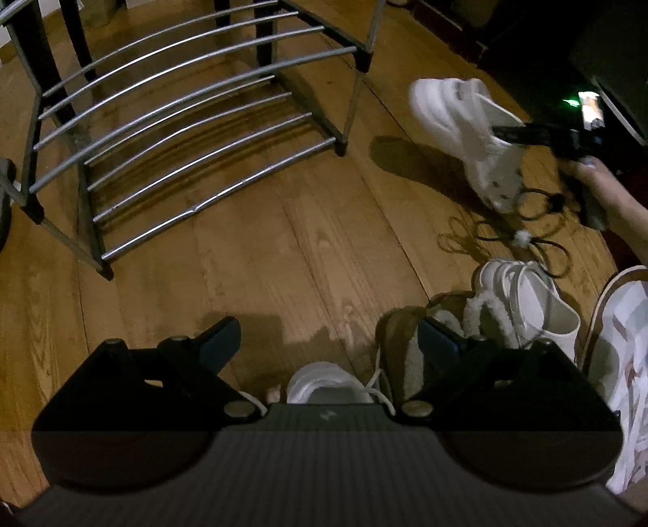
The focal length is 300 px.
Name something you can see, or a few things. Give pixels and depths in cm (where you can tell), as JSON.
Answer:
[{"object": "metal shoe rack", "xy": [195, 122], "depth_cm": 47.6}, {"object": "white clog", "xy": [470, 134]}, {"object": "floor", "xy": [284, 251], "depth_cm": 40.4}]

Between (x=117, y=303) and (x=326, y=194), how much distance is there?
0.344 m

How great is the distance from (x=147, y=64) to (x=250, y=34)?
0.935ft

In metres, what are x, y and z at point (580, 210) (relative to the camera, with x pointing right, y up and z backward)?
(0.317, 0.056, -0.277)

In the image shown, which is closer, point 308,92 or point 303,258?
point 303,258

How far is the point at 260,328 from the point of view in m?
0.359

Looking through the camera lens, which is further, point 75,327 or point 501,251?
point 501,251

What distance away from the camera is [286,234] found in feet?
1.362

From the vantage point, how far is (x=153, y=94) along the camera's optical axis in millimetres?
505

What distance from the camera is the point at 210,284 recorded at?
0.371 metres

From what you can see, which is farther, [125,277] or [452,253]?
[452,253]

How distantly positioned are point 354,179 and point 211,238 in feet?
0.770

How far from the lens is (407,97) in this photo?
0.584 m

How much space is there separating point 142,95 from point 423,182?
608 mm

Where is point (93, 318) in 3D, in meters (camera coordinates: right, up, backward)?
(-0.325, -0.088, -0.323)

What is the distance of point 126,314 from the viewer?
33.5 cm

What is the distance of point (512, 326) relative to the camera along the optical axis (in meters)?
0.317

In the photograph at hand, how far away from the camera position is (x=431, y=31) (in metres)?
0.810
